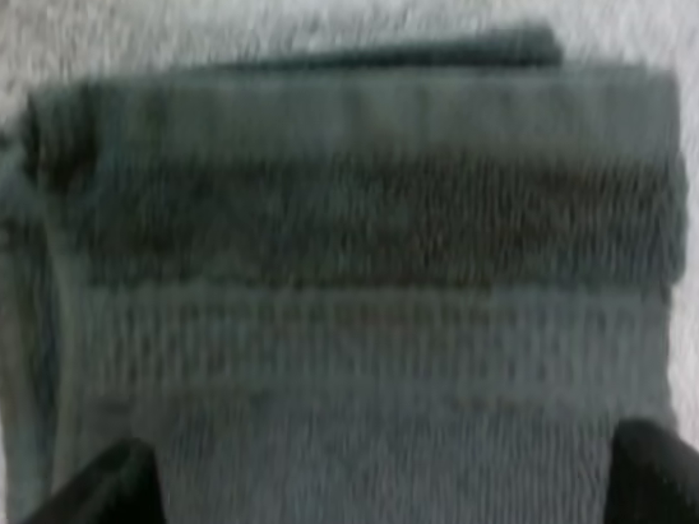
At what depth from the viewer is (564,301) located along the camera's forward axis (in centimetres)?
16.1

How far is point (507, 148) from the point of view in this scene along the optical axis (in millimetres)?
151

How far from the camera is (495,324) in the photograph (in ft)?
0.536

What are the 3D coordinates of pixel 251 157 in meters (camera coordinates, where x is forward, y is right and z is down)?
(0.160, -0.020, -0.022)

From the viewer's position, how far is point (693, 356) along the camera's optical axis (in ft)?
0.722

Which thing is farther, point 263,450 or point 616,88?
point 263,450

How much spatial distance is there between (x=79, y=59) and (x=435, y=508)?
0.144m

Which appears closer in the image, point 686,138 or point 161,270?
point 161,270

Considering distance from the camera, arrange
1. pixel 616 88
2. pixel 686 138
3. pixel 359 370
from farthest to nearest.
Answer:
pixel 686 138, pixel 359 370, pixel 616 88

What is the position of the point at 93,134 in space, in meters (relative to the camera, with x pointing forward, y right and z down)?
(0.159, -0.052, -0.026)

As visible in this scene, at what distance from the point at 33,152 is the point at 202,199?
0.035m

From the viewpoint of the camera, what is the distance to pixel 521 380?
165mm

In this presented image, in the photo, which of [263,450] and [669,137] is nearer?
[669,137]

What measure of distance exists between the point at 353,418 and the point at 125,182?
0.070 meters

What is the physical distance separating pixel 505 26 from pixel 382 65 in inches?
2.28

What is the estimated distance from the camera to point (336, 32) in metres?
0.203

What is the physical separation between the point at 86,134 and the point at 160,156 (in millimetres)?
15

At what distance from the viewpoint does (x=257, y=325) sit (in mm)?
169

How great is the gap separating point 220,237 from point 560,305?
7.2 centimetres

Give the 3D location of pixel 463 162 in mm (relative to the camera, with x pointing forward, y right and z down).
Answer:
(154, 23, -20)

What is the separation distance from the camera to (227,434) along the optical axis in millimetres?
172

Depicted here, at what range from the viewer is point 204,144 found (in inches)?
6.29

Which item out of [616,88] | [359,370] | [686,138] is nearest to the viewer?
[616,88]
